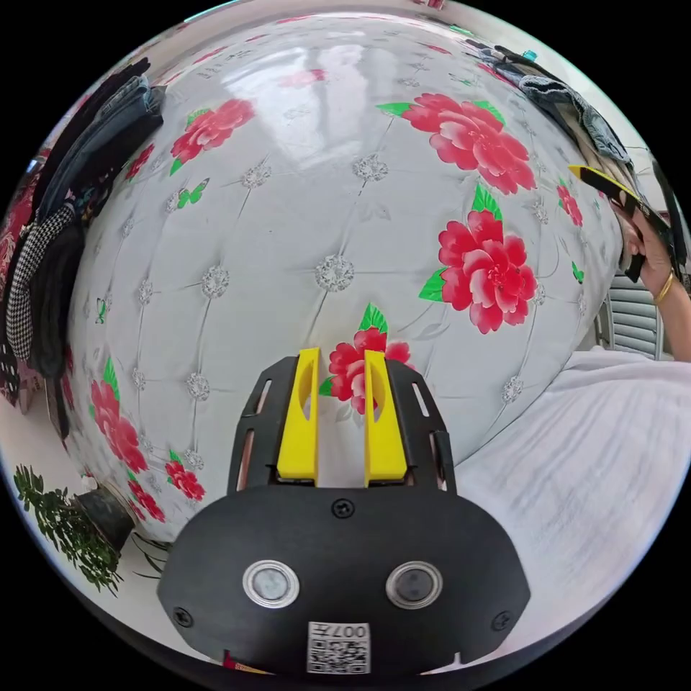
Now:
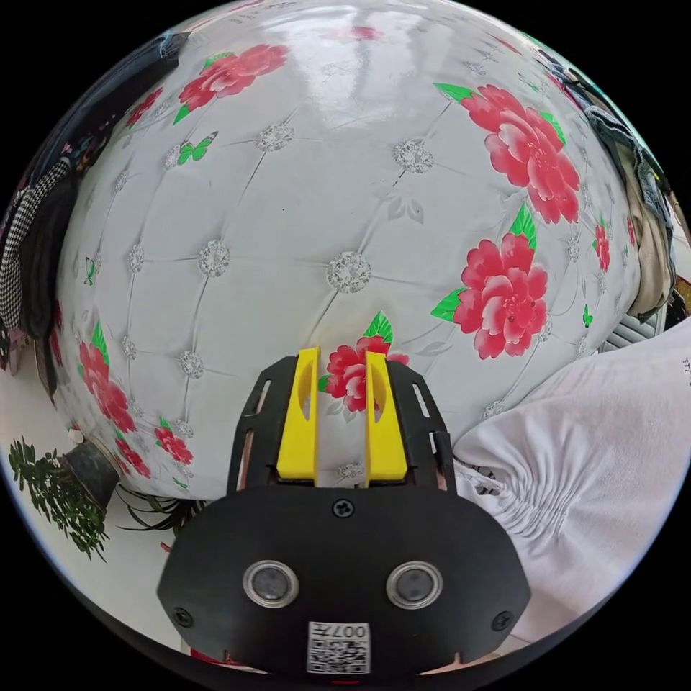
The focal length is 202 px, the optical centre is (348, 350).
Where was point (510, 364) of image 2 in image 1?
[514, 334]
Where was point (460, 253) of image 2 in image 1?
[432, 237]
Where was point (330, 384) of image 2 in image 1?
[334, 385]
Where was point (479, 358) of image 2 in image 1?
[480, 332]
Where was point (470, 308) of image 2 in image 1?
[456, 285]
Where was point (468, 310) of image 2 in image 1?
[454, 287]
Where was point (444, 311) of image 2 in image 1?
[431, 292]
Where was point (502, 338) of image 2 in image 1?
[497, 309]
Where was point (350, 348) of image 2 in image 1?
[348, 344]
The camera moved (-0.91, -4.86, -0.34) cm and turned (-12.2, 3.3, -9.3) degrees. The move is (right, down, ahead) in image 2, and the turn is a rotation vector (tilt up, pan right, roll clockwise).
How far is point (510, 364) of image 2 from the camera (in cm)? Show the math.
Same point in image 1: (514, 334)
Lens distortion: too large to triangulate
Depth by eye ≈ 21.4 cm
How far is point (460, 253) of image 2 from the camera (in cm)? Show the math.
Same point in image 1: (432, 237)
Lens distortion: too large to triangulate
Depth by eye ≈ 17.0 cm
